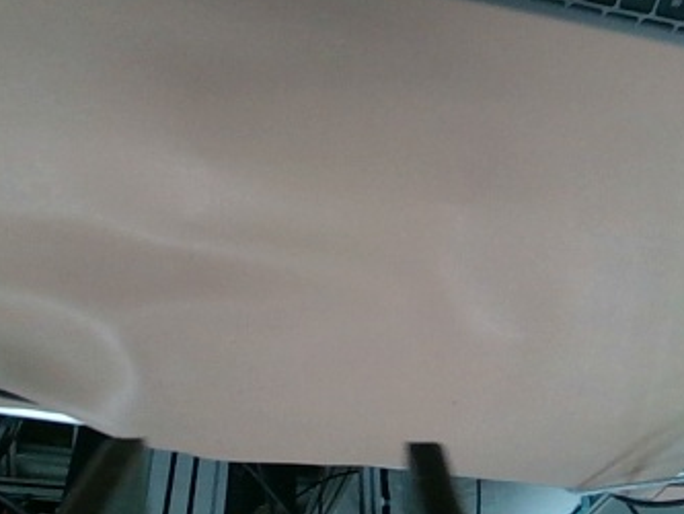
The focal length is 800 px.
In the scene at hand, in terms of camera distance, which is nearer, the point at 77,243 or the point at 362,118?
the point at 362,118

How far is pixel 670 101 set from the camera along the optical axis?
0.448 m

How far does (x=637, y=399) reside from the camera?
681 millimetres

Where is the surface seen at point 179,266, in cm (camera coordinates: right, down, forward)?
(-11.0, 0.5, 54.1)

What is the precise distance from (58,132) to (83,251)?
10.2cm

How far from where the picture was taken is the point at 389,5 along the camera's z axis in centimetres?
39.6

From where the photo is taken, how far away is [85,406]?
0.668 m

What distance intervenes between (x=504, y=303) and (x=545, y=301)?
0.096 feet

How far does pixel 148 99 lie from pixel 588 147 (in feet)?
0.844

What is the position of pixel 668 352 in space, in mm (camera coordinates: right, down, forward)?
(253, 73, 631)

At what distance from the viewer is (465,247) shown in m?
0.534

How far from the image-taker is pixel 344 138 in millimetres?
461

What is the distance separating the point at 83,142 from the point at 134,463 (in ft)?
1.107

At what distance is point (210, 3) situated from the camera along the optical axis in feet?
1.289

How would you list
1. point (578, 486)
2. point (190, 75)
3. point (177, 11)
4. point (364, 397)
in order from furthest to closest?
point (578, 486) → point (364, 397) → point (190, 75) → point (177, 11)

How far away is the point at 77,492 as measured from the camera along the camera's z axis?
5.45 inches

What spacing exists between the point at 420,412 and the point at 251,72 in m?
0.366

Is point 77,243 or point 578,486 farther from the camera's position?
point 578,486

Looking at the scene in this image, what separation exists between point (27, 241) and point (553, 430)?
1.528 feet

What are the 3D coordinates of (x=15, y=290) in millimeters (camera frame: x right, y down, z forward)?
(-229, 23, 556)

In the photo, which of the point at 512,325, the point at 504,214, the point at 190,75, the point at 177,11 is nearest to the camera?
the point at 177,11

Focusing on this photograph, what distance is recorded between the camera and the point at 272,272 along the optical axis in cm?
54.6

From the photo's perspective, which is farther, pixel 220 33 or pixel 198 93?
pixel 198 93
